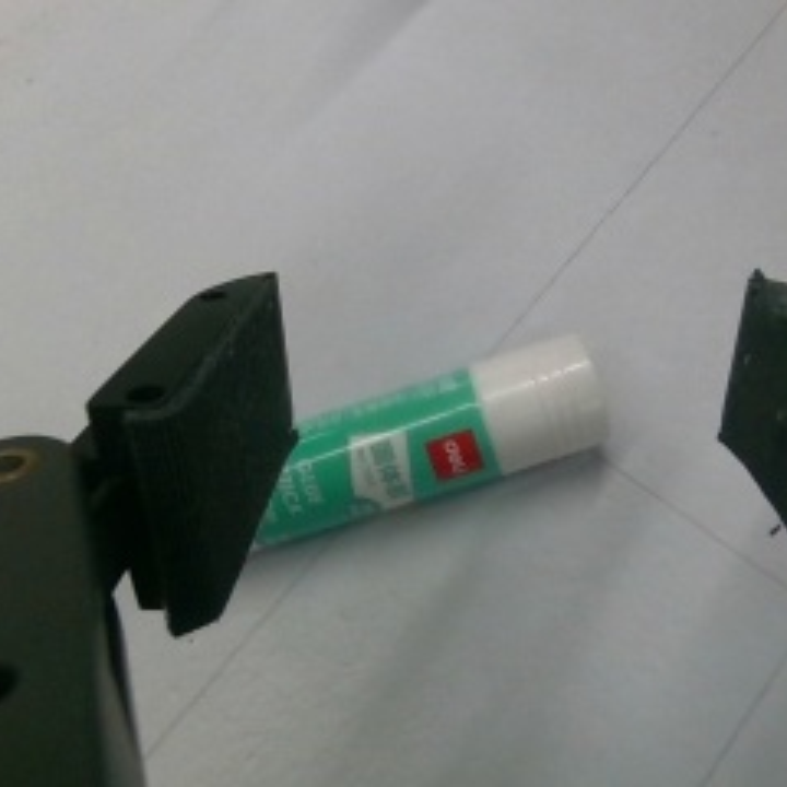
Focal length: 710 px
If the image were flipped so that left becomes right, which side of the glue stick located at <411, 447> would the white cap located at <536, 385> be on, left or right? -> left
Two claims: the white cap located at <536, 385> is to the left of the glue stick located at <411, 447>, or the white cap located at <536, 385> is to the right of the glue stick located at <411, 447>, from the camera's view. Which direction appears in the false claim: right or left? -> left
